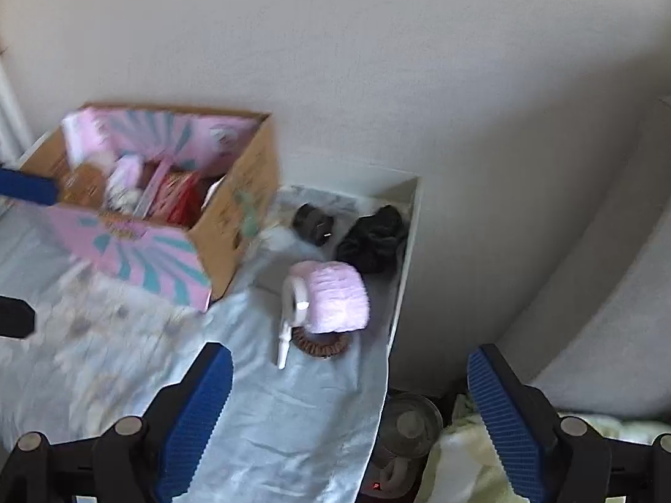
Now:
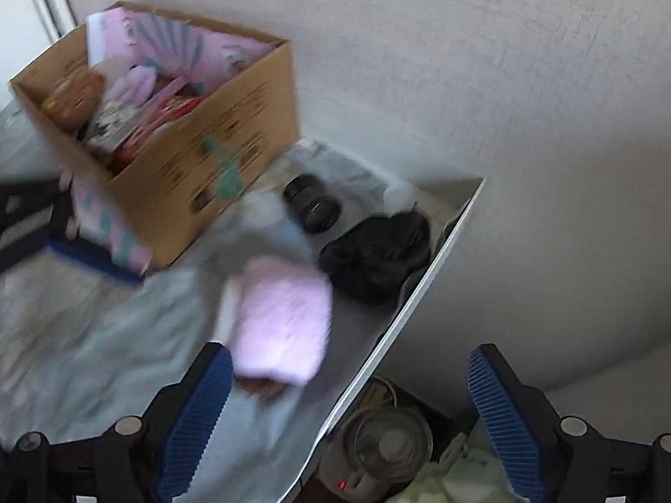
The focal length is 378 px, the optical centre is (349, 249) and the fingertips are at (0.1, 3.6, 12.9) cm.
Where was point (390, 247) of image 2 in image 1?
[383, 228]
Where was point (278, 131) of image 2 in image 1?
[269, 183]
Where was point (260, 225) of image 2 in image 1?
[281, 249]
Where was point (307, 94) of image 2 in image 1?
[281, 152]
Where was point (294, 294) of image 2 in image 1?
[338, 273]
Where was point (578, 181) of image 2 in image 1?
[480, 157]
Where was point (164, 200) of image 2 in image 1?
[219, 241]
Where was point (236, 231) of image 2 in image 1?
[265, 257]
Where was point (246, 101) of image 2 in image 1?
[256, 161]
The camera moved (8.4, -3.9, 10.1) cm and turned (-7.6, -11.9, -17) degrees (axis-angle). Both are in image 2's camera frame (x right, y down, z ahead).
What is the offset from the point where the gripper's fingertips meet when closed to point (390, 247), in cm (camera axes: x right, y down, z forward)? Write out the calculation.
In image 1: (383, 228)
Lens distortion: small
Without the rotation = (383, 228) rotated by (7.6, 11.9, 17) degrees = (478, 199)
Shift in x = 478 - 390 = 88 px
Pixels from centre = 478 - 349 = 129 px
Depth = (focal length * move right - pixels from centre * move ahead) / shift = (378 * 8.4 - 129 * 10.1) / 88 = (3175.2 - 1302.9) / 88 = 1872.3 / 88 = 21.3 cm
Right of the camera = (x - centre x) * depth / focal length = (390 - 349) * 21.3 / 378 = 2.3 cm
Down from the camera = (y - centre y) * depth / focal length = (247 - 249) * 21.3 / 378 = -0.1 cm
Offset = (right, down, depth) - fingertips = (2.3, -0.1, 21.3) - (0.1, 3.6, 12.9) = (2.2, -3.7, 8.4) cm
Would closing now pinch that exact spot? no
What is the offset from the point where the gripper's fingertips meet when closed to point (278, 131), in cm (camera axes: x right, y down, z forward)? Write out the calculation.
In image 1: (269, 183)
Lens distortion: small
Without the rotation = (269, 183) rotated by (7.6, 11.9, 17) degrees = (377, 122)
Shift in x = 377 - 278 = 99 px
Pixels from centre = 377 - 349 = 28 px
Depth = (focal length * move right - pixels from centre * move ahead) / shift = (378 * 8.4 - 28 * 10.1) / 99 = (3175.2 - 282.8) / 99 = 2892.4 / 99 = 29.2 cm
Right of the camera: about -5.8 cm
Down from the camera: about -9.6 cm
Offset = (right, down, depth) - fingertips = (-5.8, -9.6, 29.2) - (0.1, 3.6, 12.9) = (-5.9, -13.2, 16.3) cm
Would closing now pinch that exact spot? no
